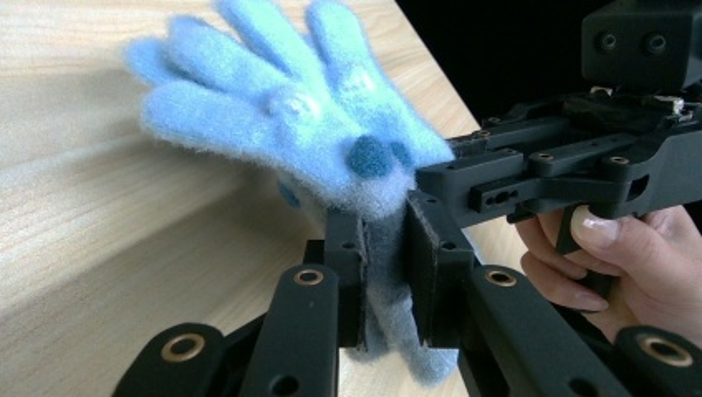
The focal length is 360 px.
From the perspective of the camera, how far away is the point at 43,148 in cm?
10.6

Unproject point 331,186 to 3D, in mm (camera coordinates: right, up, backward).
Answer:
(-5, 3, -94)

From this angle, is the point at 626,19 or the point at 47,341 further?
the point at 626,19

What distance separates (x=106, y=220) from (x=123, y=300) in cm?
2.5

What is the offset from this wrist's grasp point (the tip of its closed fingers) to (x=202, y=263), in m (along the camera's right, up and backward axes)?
(-0.061, -0.015, -0.012)

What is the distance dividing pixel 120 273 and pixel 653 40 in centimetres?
21.7

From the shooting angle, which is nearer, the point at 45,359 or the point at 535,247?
the point at 45,359

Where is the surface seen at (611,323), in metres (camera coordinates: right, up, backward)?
(0.133, -0.064, -0.182)

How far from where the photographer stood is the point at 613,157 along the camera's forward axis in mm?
126

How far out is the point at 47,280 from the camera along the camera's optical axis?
0.310 ft

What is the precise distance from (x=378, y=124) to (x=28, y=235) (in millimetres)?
101

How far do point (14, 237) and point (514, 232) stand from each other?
350 millimetres

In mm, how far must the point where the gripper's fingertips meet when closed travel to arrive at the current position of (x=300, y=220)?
60

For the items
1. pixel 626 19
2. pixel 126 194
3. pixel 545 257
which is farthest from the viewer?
pixel 545 257

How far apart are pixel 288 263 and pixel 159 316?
0.054 meters

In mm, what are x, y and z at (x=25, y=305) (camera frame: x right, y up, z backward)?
(-82, -27, -90)

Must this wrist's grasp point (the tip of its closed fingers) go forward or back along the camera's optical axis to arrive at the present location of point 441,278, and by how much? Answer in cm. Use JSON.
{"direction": "back", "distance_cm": 4.2}

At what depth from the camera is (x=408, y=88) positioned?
1.026 ft

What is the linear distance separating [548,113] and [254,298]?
0.166 m

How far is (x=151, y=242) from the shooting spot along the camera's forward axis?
0.382ft

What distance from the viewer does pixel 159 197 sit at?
0.124 m

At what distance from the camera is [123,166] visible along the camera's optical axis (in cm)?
12.0

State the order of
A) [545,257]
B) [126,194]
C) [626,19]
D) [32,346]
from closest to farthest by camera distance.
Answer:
[32,346] < [126,194] < [626,19] < [545,257]

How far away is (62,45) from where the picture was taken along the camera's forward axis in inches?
4.84

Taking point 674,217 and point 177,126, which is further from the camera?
point 674,217

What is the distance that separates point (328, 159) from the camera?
0.094 m

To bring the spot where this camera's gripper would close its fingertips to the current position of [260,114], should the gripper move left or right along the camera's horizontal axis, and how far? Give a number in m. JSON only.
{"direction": "left", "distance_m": 0.033}
